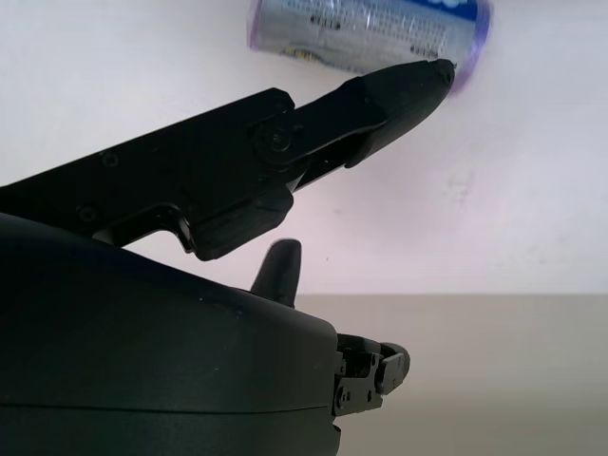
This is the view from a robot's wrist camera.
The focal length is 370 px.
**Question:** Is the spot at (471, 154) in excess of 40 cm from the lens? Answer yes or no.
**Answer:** No.

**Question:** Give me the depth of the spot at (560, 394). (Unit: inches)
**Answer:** 20.9 in.

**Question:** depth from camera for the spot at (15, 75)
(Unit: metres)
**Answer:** 0.250 m.

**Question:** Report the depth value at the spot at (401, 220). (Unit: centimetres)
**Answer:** 36.7 cm.

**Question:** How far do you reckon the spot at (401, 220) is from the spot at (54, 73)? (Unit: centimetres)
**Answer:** 30.2 cm.

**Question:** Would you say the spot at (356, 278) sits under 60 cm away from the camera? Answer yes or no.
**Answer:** Yes.

